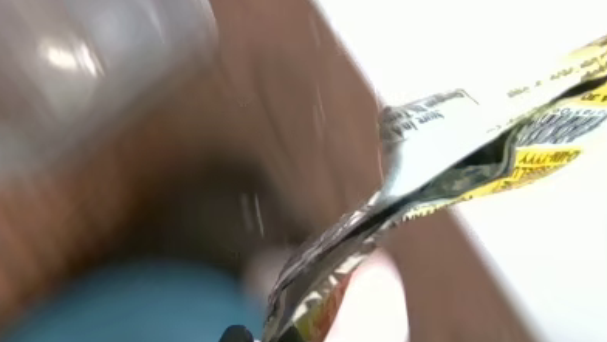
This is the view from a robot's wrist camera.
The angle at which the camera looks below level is 46 degrees.
